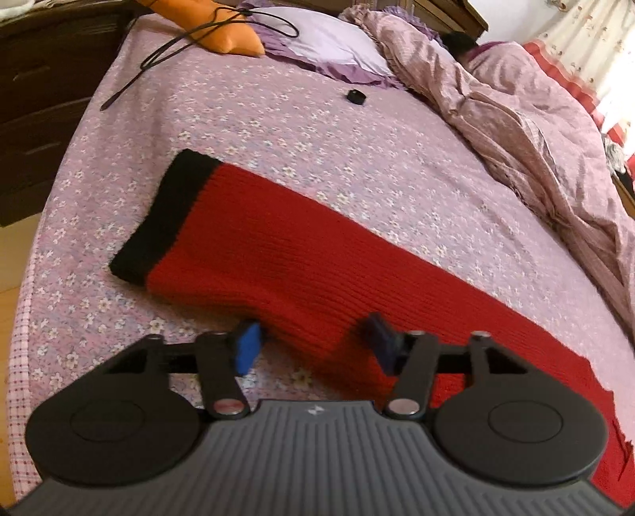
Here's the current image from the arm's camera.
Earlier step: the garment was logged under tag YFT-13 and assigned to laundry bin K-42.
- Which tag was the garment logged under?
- Tag YFT-13
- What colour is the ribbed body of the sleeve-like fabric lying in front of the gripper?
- It is red.
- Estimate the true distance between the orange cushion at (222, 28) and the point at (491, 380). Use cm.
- 52.0 cm
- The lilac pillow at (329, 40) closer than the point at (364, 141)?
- no
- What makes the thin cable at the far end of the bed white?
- The cable isn't white; it is black.
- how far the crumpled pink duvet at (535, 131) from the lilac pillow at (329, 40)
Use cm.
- 48.5 cm
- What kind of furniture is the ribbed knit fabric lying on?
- It is lying on a bed covered with a floral sheet.
